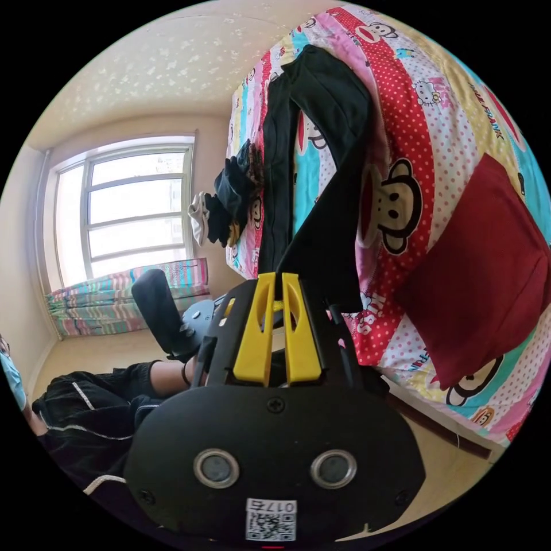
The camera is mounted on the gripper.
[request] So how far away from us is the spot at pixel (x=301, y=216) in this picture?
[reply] Its depth is about 0.474 meters.
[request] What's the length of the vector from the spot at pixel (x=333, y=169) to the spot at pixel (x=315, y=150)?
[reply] It's about 0.093 meters.
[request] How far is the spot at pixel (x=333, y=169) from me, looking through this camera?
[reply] I'd say 0.346 meters.
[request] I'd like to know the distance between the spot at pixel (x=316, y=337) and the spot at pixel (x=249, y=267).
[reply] My estimate is 0.841 meters.
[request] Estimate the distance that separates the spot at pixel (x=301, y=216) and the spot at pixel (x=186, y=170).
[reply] I get 1.601 meters.
